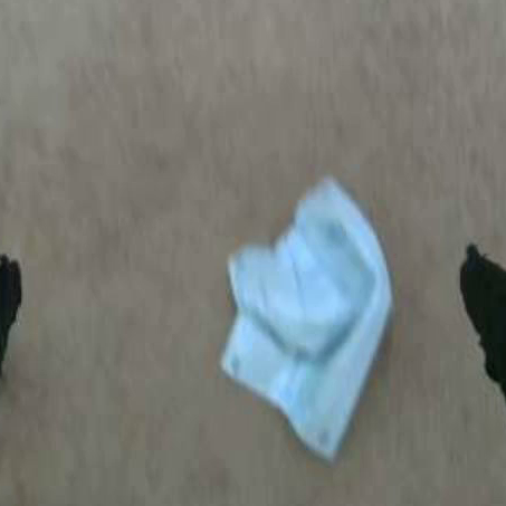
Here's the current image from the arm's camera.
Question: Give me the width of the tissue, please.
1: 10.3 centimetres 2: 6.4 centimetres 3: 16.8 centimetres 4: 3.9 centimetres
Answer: 1

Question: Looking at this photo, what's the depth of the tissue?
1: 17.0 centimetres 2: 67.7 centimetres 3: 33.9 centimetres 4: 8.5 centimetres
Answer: 3

